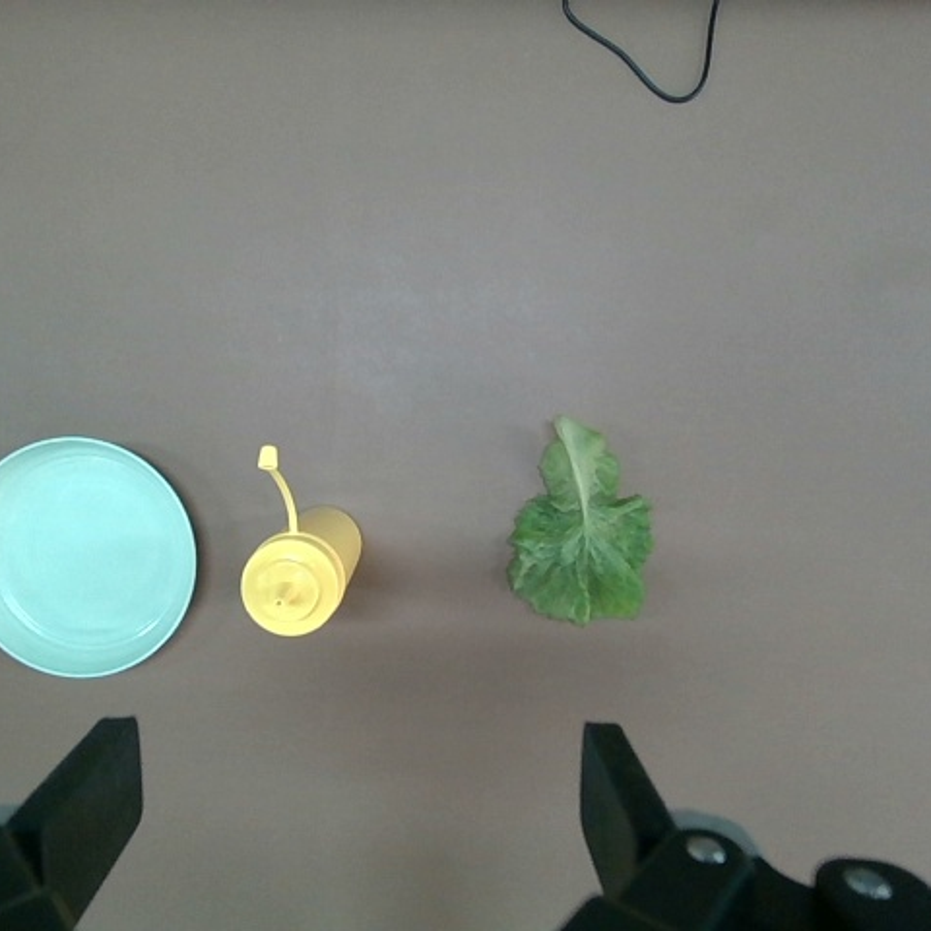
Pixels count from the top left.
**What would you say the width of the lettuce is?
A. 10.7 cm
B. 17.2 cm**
A

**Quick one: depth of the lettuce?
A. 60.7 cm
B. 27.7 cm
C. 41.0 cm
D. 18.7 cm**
A

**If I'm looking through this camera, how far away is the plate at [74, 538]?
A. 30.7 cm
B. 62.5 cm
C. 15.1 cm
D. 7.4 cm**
B

